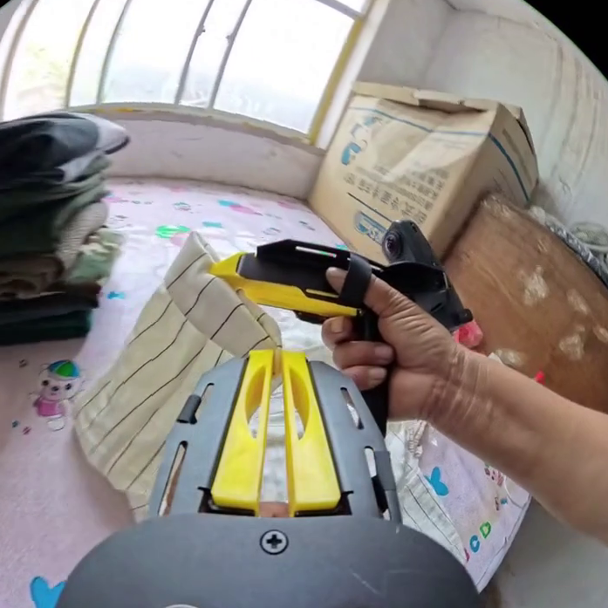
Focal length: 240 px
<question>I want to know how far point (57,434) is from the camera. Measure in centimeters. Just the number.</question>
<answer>19.7</answer>
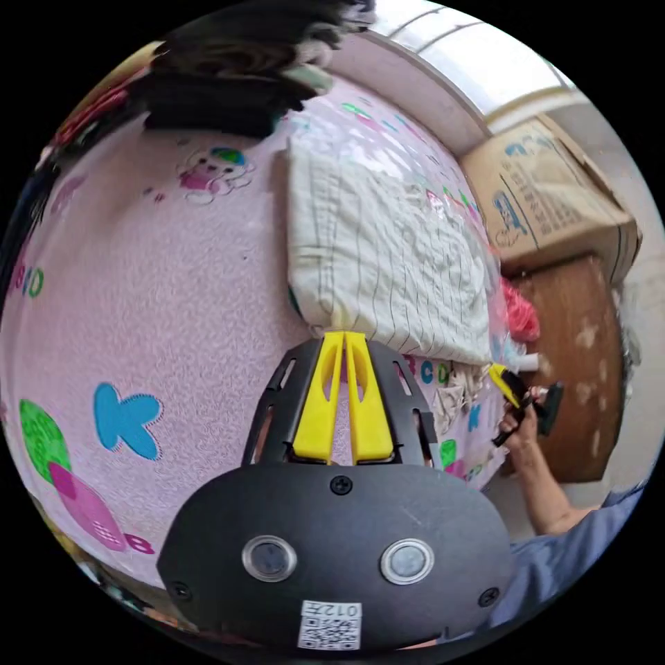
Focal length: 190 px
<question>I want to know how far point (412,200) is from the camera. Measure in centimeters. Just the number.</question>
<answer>34.8</answer>
